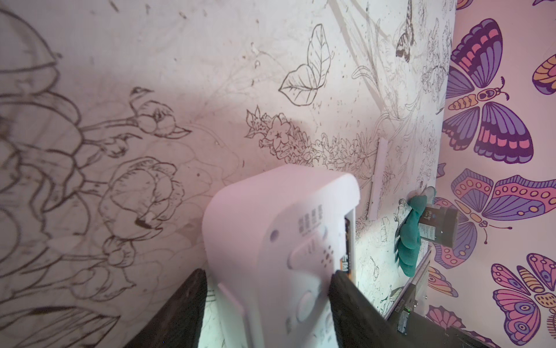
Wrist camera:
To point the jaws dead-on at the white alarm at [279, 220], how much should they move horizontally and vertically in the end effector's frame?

Slide 0.4 cm right and 4.4 cm up.

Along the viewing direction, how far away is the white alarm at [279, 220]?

I'd estimate 6.7 cm.

